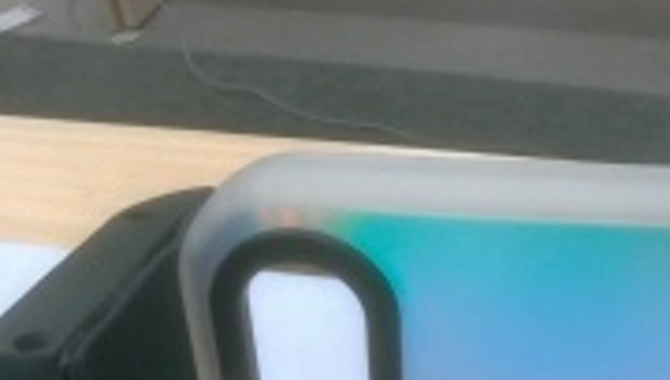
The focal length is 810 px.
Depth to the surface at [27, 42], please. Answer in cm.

Depth: 177.3 cm.

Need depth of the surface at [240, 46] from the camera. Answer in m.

1.693 m or so.

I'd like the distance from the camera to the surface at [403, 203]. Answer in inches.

Approximately 2.8 in.

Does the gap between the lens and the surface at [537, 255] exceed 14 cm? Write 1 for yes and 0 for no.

0

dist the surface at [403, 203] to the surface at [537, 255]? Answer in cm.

Looks like 1.3 cm.

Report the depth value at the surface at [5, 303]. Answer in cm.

28.3 cm from the camera.

